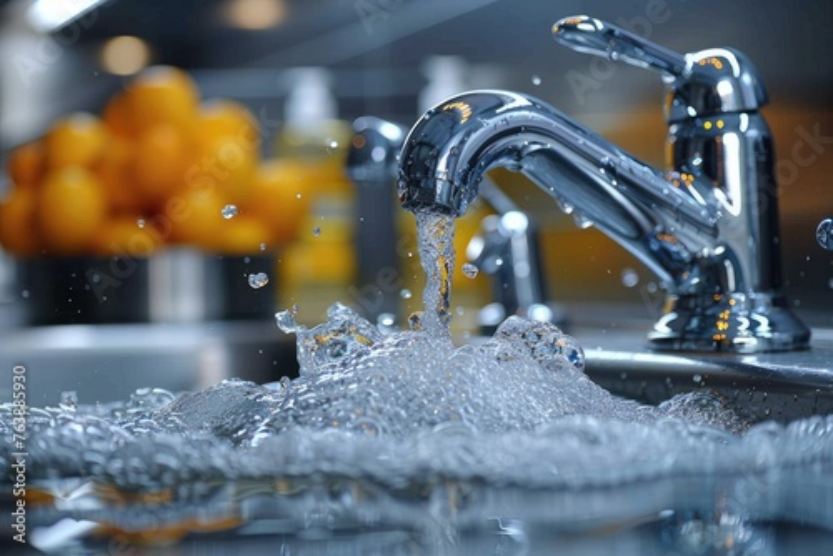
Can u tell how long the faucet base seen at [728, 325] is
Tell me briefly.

Maybe 6.3cm.

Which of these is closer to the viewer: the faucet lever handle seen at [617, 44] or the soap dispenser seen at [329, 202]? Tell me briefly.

The closer one is the faucet lever handle.

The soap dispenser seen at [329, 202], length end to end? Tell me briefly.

Somewhere around 16.9cm.

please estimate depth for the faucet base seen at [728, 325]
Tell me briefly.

Looks like 74.7cm.

